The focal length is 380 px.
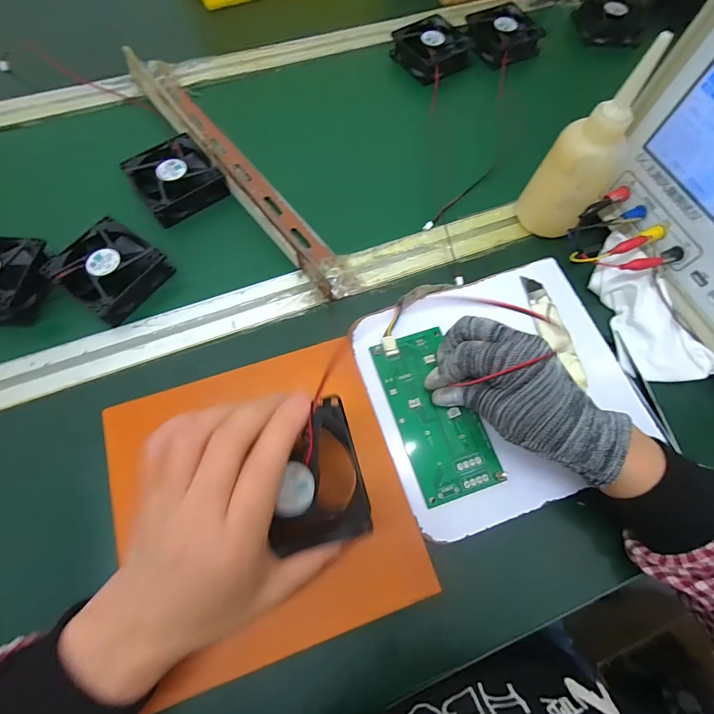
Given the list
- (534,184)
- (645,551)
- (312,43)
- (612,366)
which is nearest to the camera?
(645,551)

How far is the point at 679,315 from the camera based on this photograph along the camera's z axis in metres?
0.345

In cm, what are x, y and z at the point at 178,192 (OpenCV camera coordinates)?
(-17.9, -16.5, 38.4)

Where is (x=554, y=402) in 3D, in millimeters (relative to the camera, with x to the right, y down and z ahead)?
(125, 29, 242)

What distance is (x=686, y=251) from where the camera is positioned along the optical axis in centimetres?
33.2

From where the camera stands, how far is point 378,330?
1.090ft

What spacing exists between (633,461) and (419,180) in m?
0.436

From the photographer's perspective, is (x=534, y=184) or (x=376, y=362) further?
(x=534, y=184)

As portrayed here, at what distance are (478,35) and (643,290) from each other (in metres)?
0.401

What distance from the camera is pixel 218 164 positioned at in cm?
38.8

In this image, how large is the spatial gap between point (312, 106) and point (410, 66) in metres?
0.136

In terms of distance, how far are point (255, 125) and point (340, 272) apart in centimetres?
28.0

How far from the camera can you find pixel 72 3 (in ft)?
2.431

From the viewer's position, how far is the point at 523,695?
22.2 centimetres

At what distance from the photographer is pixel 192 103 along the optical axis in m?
0.452

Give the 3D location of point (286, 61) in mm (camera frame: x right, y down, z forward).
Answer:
(-90, -379, 490)

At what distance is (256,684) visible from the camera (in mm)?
247

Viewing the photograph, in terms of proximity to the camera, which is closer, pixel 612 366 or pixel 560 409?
pixel 560 409

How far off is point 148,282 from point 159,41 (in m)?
0.880

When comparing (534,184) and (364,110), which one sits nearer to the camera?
(534,184)

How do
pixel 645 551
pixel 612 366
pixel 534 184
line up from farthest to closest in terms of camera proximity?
pixel 534 184 → pixel 612 366 → pixel 645 551

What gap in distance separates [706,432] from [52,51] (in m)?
1.191

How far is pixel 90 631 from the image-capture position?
185 millimetres
